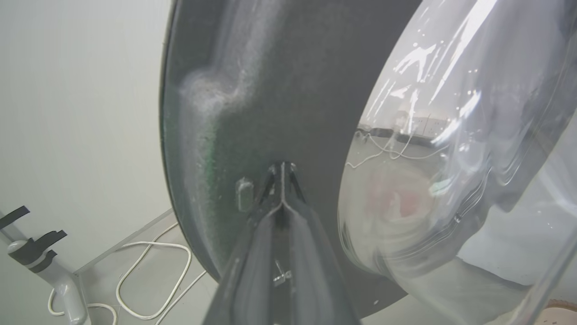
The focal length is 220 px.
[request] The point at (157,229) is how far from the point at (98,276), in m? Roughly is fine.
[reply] 0.22 metres
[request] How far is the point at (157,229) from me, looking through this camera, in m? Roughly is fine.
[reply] 0.87 metres
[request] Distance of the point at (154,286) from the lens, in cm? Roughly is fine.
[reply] 66 centimetres
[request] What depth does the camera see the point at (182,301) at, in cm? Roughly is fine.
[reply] 61 centimetres
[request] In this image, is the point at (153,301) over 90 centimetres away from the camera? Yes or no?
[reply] No
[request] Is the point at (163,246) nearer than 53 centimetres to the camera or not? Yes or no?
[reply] No
